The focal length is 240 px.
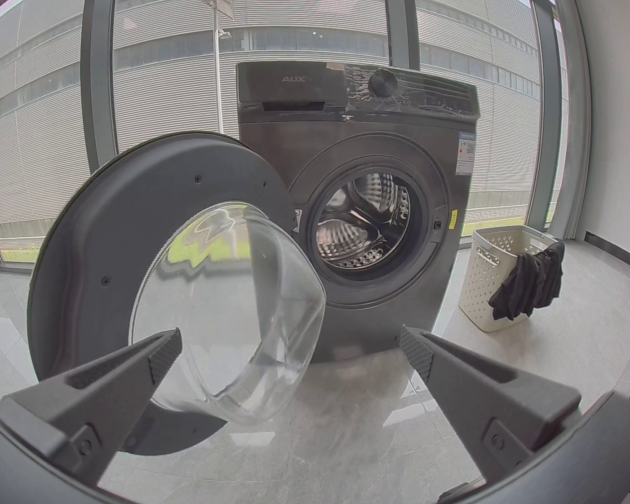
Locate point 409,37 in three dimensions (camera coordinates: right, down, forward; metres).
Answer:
(0.464, -0.933, 0.751)

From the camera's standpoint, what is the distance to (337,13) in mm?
753

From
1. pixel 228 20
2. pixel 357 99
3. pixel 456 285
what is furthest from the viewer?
pixel 456 285

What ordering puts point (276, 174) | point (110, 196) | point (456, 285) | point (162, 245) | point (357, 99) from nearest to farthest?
point (110, 196)
point (162, 245)
point (276, 174)
point (357, 99)
point (456, 285)

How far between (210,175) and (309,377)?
2.252ft

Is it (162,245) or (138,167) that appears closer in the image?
(138,167)

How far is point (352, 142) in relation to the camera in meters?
0.44

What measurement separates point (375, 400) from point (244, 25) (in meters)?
1.52

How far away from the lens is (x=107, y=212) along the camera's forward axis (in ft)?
0.43

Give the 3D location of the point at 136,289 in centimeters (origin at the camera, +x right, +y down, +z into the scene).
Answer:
(-15.1, 3.8, 16.7)

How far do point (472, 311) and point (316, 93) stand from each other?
0.99m

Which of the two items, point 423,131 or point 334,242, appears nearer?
point 423,131

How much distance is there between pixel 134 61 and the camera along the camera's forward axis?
65.7cm

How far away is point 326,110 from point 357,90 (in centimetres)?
7.9

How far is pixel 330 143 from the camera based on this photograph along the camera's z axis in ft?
1.42

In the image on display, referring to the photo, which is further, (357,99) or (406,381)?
(406,381)

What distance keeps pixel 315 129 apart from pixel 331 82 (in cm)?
10.0

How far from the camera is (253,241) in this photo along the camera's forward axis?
29.9cm

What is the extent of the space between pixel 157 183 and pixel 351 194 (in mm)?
493

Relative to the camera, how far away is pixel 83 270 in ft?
0.40

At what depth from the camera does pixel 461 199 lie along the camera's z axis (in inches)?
22.49

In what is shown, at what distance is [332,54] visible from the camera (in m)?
0.85

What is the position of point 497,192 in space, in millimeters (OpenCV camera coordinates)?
(1353, -382, 1459)
